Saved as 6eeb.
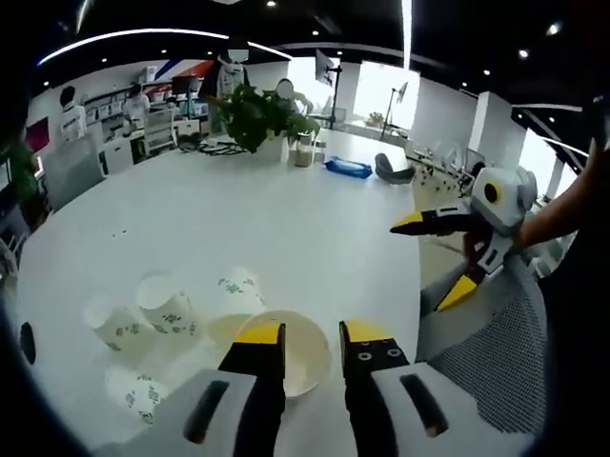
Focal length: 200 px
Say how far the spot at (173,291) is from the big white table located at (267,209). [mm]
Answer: 321
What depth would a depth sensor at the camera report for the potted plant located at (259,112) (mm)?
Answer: 558
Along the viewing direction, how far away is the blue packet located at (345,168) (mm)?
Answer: 709
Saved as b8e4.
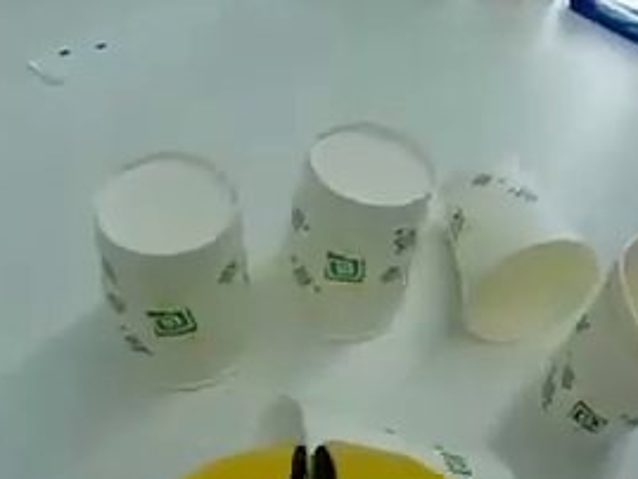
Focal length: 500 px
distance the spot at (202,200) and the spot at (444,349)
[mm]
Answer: 146
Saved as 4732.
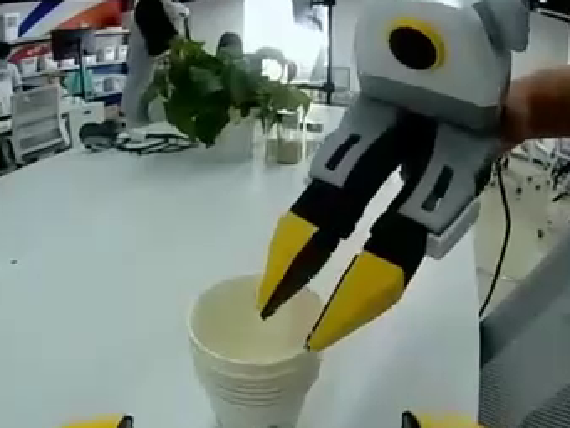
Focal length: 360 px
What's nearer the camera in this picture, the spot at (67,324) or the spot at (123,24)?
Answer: spot at (67,324)
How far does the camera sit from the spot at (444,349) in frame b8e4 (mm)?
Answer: 249
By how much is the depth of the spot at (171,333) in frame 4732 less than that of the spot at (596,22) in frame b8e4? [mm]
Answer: 332
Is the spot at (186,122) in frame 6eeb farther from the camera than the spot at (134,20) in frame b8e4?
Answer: Yes
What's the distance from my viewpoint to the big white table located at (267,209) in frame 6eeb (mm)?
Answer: 462
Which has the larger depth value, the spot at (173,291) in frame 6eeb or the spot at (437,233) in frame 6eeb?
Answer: spot at (437,233) in frame 6eeb
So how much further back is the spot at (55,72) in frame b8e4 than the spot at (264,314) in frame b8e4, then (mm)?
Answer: 122
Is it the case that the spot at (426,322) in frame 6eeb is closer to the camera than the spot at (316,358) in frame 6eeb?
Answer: No
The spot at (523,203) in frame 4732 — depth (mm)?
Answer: 3045
